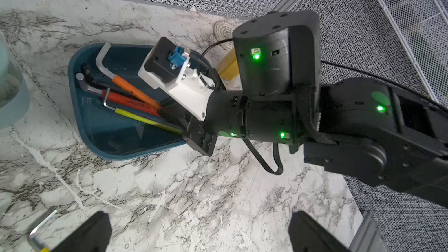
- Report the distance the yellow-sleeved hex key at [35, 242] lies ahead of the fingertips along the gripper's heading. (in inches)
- 2.6 inches
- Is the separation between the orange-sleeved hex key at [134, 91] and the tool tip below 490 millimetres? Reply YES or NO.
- YES
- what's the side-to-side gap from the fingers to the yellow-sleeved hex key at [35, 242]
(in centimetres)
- left: 18.3 centimetres
